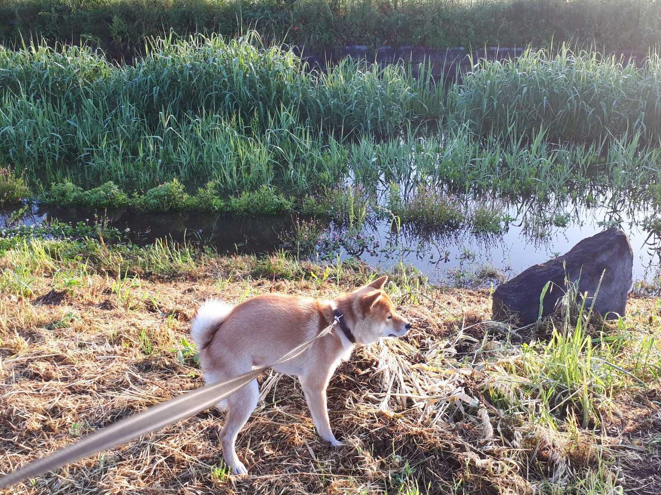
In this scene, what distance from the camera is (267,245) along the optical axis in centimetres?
735

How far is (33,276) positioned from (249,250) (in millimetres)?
2383

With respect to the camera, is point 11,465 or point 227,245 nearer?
point 11,465

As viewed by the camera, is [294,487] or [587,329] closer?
[294,487]

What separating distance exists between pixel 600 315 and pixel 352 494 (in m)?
2.68

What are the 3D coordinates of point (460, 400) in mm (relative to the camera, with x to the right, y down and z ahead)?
(744, 873, 3451)

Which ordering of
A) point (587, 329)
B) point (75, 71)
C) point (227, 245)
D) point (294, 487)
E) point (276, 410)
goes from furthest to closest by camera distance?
point (75, 71)
point (227, 245)
point (587, 329)
point (276, 410)
point (294, 487)

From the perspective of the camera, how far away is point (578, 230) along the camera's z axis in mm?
7688

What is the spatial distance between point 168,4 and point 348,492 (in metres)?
16.4

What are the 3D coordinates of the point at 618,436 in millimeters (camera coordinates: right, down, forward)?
(1567, 1029, 3244)

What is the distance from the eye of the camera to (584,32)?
1644 centimetres

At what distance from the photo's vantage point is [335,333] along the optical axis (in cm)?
332

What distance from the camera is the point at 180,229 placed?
25.8 ft

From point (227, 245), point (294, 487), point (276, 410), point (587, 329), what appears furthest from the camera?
point (227, 245)

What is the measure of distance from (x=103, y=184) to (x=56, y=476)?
6.29m

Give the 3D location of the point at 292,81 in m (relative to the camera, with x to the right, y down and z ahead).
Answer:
(-0.63, -2.82, 10.47)

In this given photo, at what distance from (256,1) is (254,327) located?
1642 cm

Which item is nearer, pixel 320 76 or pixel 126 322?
pixel 126 322

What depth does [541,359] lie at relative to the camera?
12.2ft

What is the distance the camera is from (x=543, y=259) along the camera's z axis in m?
6.95

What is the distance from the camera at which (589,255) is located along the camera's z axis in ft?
15.0

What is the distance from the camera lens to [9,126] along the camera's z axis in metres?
9.83

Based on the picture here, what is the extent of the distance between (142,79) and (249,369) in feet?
27.4
